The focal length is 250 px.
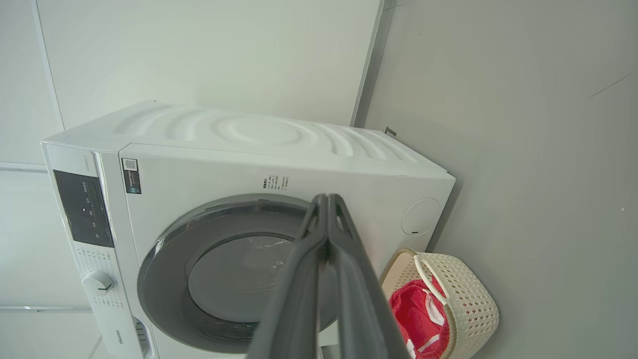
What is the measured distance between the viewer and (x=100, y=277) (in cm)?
43.3

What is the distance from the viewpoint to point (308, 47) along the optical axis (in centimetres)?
85.0
